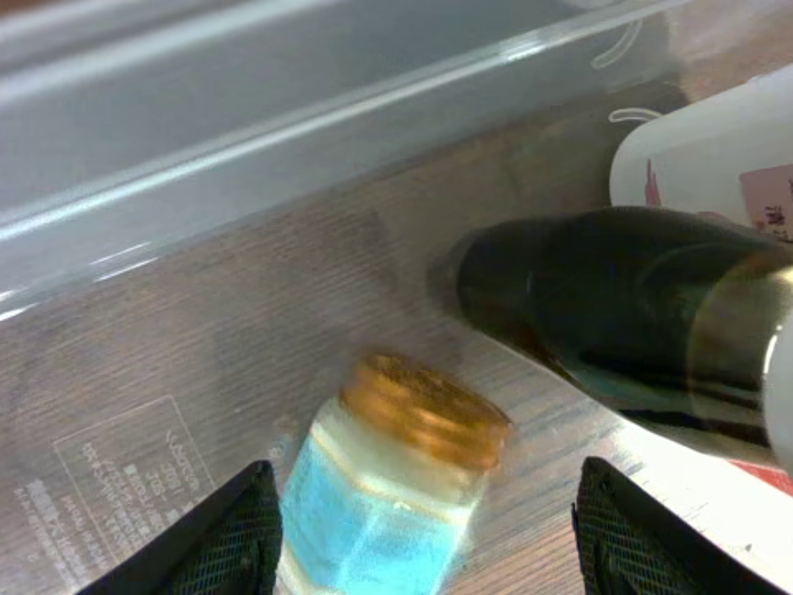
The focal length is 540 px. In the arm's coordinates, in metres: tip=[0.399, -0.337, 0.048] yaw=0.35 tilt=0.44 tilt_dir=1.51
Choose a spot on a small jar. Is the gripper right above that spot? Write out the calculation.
Small jar: pixel (400, 455)
Going straight down, the gripper lands at: (405, 437)
Error right in the image ~ -0.002 m
Error up in the image ~ -0.005 m
Image right, in the arm's axes = (cos(yaw), sin(yaw)) = (cos(0.35), sin(0.35)) = (0.939, 0.343)
Image up, in the arm's axes = (-sin(yaw), cos(yaw)) = (-0.343, 0.939)
Move = error right * image right + error up * image up = -0.002 * (0.939, 0.343) + (-0.005) * (-0.343, 0.939) = (0.000, -0.005) m
Goal = tip + move = (0.399, -0.337) + (0.000, -0.005) = (0.399, -0.342) m
Length of the move = sqrt(0.000**2 + (-0.005)**2) = 0.005 m
Lined up (within 0.02 m)? 0.005 < 0.02, so yes
